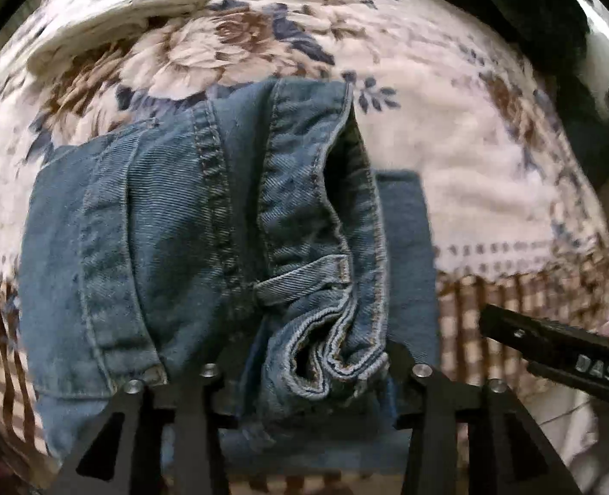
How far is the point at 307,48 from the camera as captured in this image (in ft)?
0.723

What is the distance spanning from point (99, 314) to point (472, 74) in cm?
48.1

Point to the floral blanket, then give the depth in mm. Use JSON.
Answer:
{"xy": [462, 139], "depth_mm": 219}

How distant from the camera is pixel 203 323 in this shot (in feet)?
0.381

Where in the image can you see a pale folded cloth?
(130, 10)

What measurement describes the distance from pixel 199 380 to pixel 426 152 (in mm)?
236

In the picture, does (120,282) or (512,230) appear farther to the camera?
(512,230)

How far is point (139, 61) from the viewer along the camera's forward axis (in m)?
0.193

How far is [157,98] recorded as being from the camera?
18.5cm

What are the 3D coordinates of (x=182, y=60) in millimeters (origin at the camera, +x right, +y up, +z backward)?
(-127, 193, -199)

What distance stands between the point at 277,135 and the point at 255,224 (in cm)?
4.6

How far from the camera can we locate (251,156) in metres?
0.120

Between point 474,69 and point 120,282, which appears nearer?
point 120,282

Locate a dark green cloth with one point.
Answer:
(547, 10)

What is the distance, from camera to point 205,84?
0.636 ft

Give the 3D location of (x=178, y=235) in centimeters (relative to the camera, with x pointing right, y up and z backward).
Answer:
(-5.9, 0.6, -11.4)

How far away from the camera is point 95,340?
0.345 ft

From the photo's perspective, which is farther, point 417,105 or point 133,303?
point 417,105

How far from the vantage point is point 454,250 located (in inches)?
7.74

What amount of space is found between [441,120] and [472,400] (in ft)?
0.834
